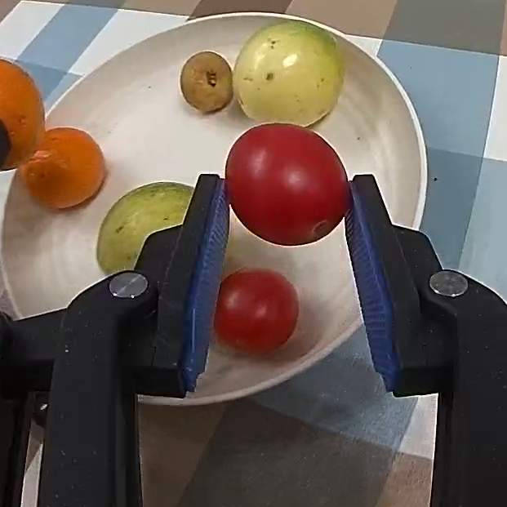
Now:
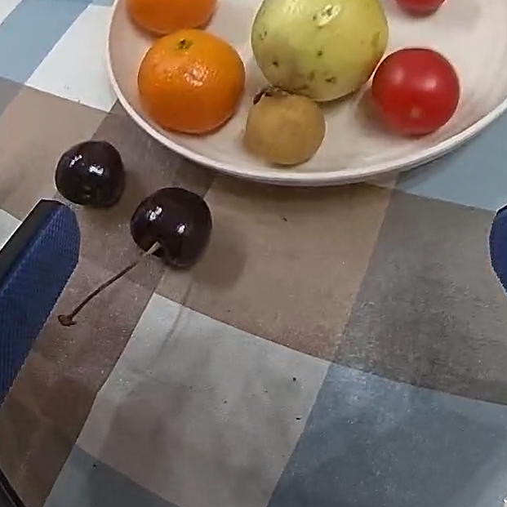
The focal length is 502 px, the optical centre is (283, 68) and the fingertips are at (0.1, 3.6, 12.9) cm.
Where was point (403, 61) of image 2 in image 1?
[239, 285]
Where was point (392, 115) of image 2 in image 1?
[226, 339]
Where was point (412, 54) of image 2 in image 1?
[249, 277]
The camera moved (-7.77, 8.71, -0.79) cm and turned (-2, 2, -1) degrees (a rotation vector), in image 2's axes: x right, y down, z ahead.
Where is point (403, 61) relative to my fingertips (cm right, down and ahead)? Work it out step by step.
Same point in image 1: (239, 285)
Lens distortion: too large to triangulate
Estimated depth ≈ 20.0 cm
Right of the camera = (x - centre x) · depth / focal length = (403 - 283) · 20.0 / 502 = 4.8 cm
Down from the camera = (y - centre y) · depth / focal length = (61 - 68) · 20.0 / 502 = -0.3 cm
Offset = (right, down, depth) - fingertips = (4.8, -0.3, 20.0) - (0.1, 3.6, 12.9) = (4.7, -3.9, 7.1) cm
Between the fingers? no
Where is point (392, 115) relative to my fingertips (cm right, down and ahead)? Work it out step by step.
Same point in image 1: (226, 339)
Lens distortion: too large to triangulate
Estimated depth ≈ 20.0 cm
Right of the camera = (x - centre x) · depth / focal length = (392 - 283) · 20.0 / 502 = 4.3 cm
Down from the camera = (y - centre y) · depth / focal length = (115 - 68) · 20.0 / 502 = 1.9 cm
Offset = (right, down, depth) - fingertips = (4.3, 1.9, 20.0) - (0.1, 3.6, 12.9) = (4.2, -1.7, 7.1) cm
Between the fingers? no
